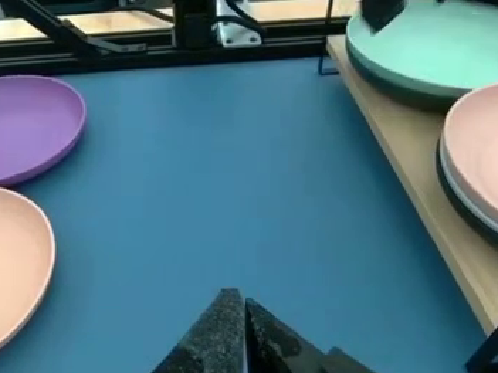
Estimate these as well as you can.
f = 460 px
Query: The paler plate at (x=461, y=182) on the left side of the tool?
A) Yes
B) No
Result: B
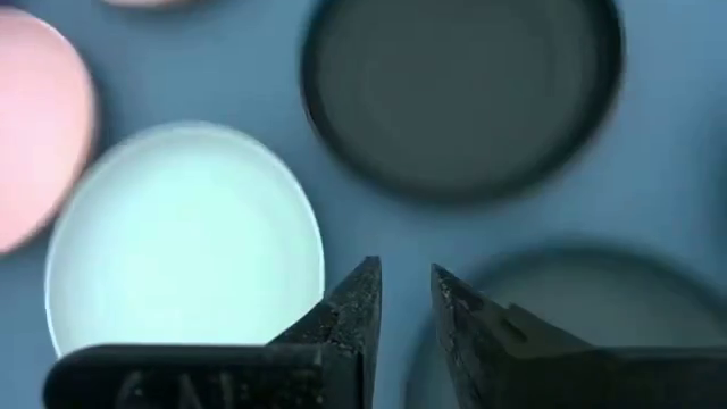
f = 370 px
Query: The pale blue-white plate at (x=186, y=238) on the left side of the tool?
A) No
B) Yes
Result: B
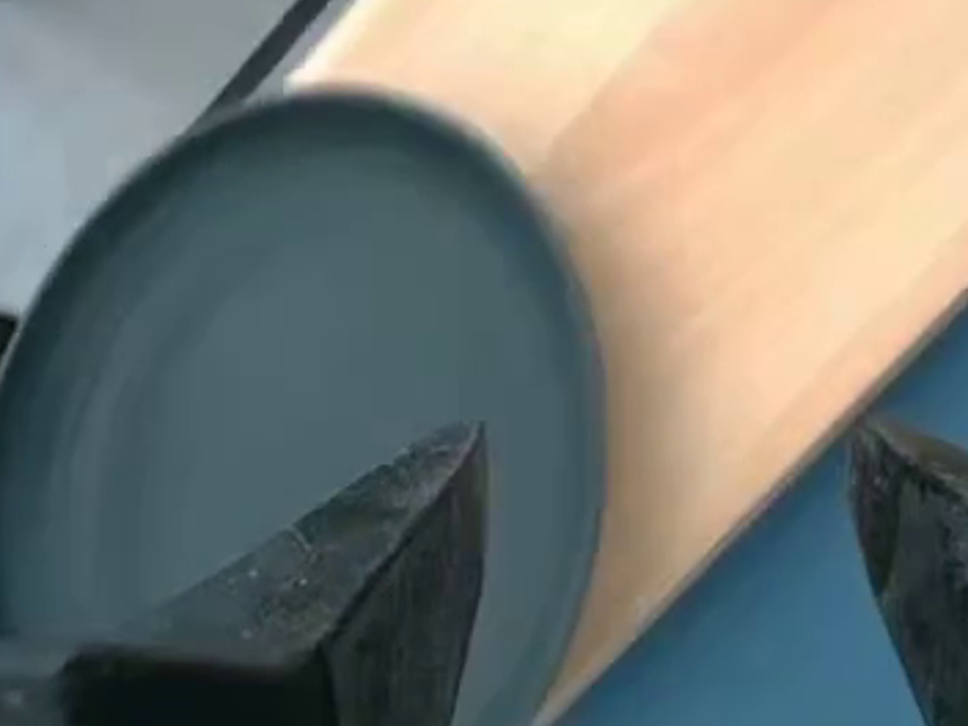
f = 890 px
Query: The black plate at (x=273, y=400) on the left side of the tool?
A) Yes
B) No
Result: A
